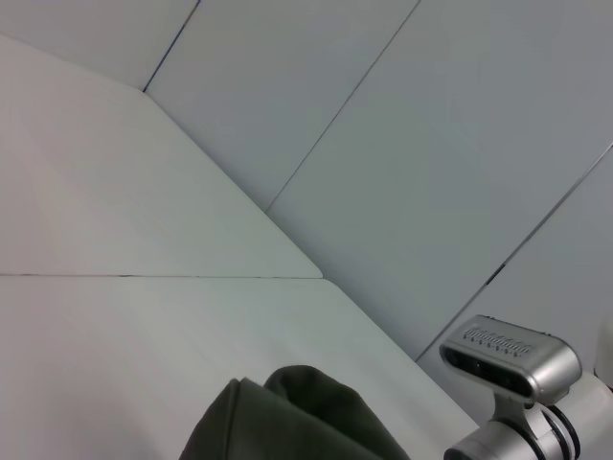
<question>Would you say point <454, 254> lies more than 20 inches from where the camera is? Yes or no?</question>
<answer>Yes.</answer>
<question>Going by depth from the camera, is point <383, 287> the nearer one relative to point <26, 302>? Yes or no?</question>
<answer>No.</answer>
<question>How far does the camera sit from point <366, 113> in inches? Reply in plain English.</question>
<answer>Point <366, 113> sits 40.0 inches from the camera.</answer>
<question>What's the z-distance of point <488, 267> from the camera in inches? Reply in plain English.</question>
<answer>From the viewpoint of this photo, point <488, 267> is 35.9 inches away.</answer>
<question>Compute the depth of point <522, 117> in camera coordinates. [inches] Reply in plain English.</question>
<answer>The camera sees point <522, 117> at a depth of 35.5 inches.</answer>
<question>Along the viewing direction, how far away is point <452, 270> in inches? Reply in plain English.</question>
<answer>Point <452, 270> sits 36.9 inches from the camera.</answer>
